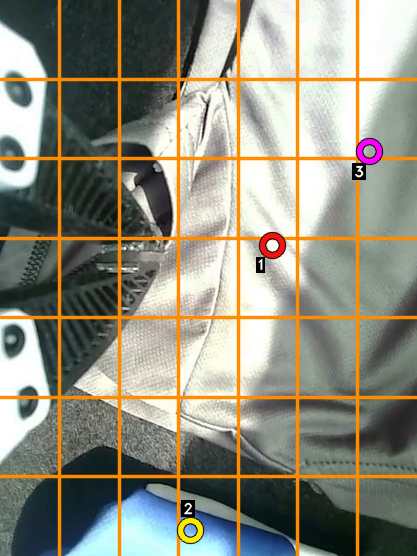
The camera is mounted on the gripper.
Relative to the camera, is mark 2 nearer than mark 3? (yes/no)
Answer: yes
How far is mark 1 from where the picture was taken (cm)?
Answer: approximately 17.6 centimeters
